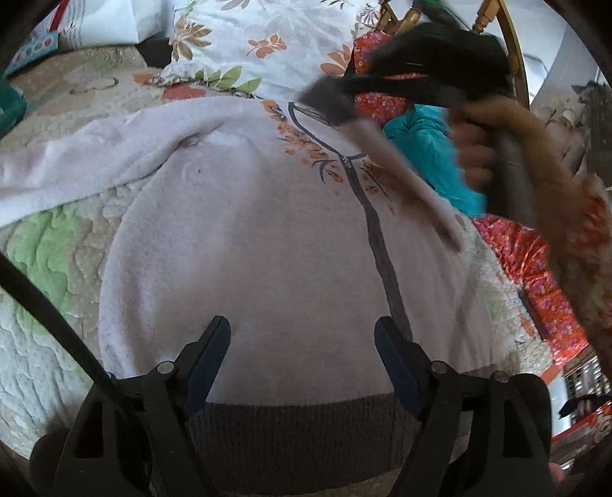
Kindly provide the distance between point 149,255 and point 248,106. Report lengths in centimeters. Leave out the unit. 33.5
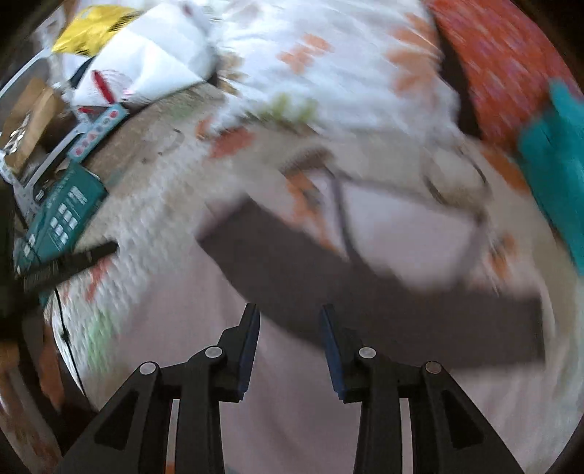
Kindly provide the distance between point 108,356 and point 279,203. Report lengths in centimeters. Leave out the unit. 29.2
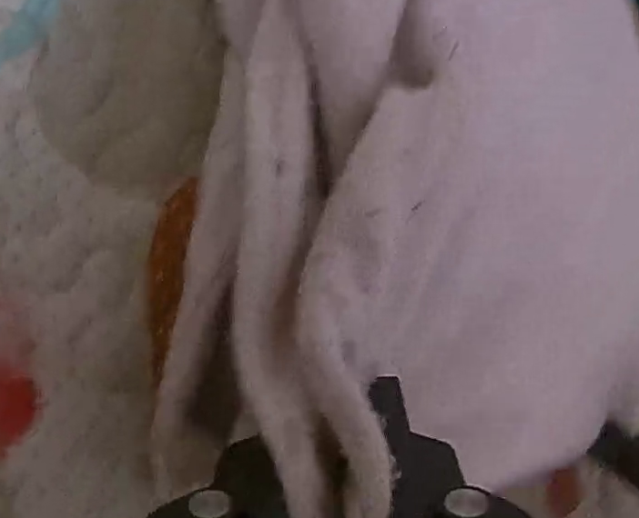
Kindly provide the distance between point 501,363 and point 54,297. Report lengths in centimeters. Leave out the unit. 12.2
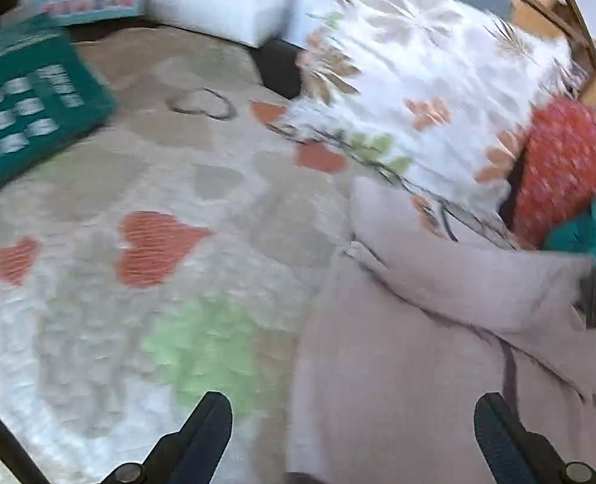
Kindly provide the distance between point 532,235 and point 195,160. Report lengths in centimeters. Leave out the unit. 69.5
